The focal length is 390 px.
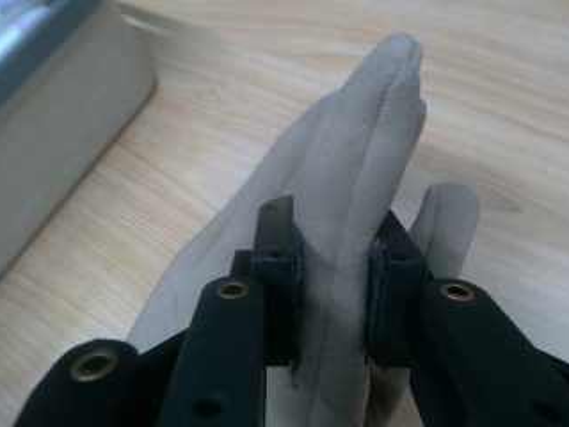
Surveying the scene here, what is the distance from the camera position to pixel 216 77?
272 mm

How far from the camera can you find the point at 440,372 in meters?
0.058

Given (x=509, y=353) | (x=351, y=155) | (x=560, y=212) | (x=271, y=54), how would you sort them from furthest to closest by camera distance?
(x=271, y=54)
(x=560, y=212)
(x=351, y=155)
(x=509, y=353)

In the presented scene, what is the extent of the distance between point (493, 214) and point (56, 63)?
239 mm

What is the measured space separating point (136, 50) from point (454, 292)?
0.806ft

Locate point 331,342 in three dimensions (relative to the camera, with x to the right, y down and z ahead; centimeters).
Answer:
(1.1, 3.0, 8.9)

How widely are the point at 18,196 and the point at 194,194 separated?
99 millimetres

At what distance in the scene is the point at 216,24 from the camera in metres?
0.295

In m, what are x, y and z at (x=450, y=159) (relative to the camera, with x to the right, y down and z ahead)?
(0.091, -0.030, 0.211)

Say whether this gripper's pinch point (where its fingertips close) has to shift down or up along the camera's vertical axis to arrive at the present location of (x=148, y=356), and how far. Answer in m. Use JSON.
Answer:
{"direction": "down", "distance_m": 0.017}

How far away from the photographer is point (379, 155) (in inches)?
3.74

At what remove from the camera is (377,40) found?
25.8 centimetres

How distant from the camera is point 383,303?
0.078m

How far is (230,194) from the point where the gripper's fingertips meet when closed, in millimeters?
124

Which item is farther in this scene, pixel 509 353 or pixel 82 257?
pixel 82 257

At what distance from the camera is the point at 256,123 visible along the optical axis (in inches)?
9.75

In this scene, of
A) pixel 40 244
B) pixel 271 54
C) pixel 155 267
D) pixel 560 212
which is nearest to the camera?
pixel 560 212

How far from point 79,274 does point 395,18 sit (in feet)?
0.860

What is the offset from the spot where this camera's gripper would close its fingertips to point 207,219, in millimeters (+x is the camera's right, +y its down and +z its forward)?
(-54, -3, 114)

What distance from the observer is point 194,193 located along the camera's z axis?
0.235 metres

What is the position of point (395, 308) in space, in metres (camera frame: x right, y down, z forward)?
(0.022, 0.019, 0.077)

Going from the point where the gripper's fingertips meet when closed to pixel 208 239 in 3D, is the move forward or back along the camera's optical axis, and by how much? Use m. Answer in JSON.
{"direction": "forward", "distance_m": 0.024}

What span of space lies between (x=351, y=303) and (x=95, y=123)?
21.7 centimetres

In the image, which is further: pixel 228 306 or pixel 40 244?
pixel 40 244

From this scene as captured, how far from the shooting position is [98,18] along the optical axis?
0.689ft

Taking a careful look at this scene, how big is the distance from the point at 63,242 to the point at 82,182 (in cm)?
4.2

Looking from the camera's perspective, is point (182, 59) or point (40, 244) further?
point (182, 59)
